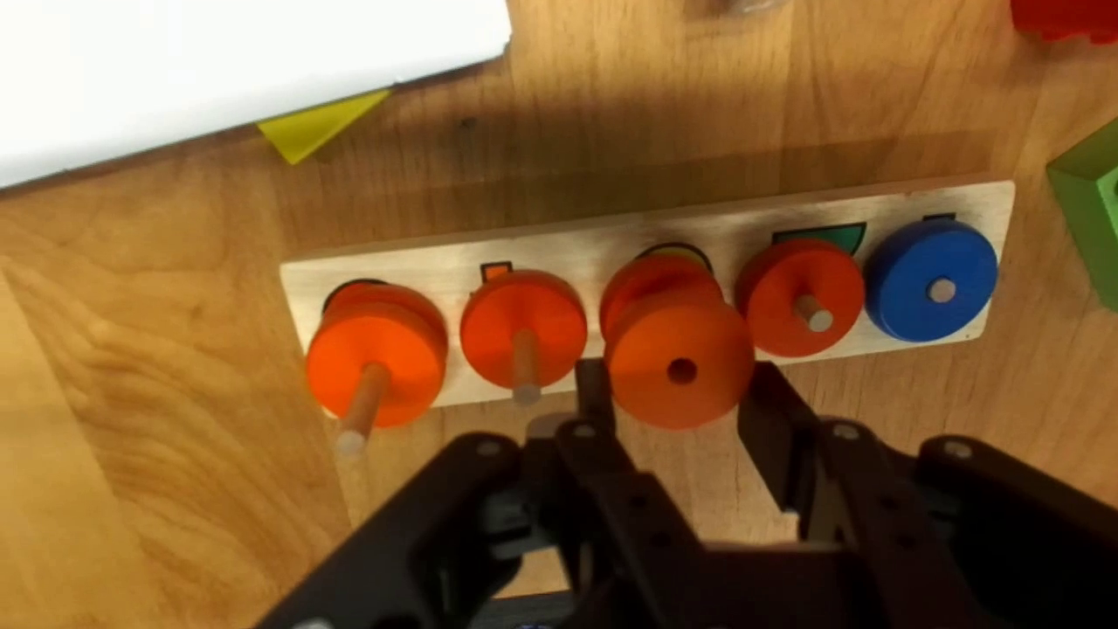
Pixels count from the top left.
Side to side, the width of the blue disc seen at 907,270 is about 37 millimetres.
